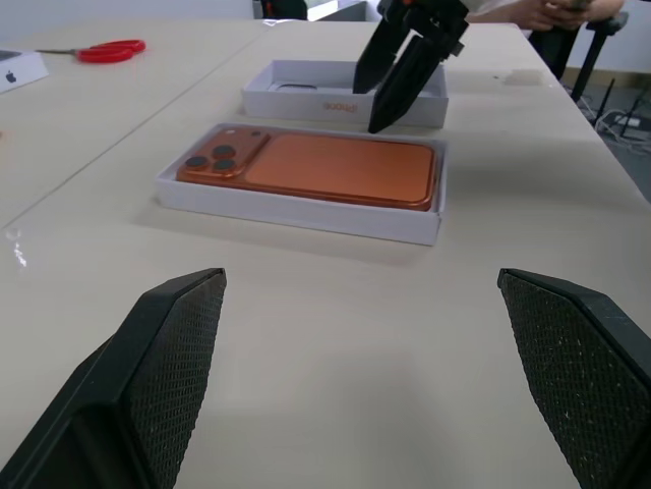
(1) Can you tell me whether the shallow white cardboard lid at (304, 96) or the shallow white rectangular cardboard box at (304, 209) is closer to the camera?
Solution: shallow white rectangular cardboard box
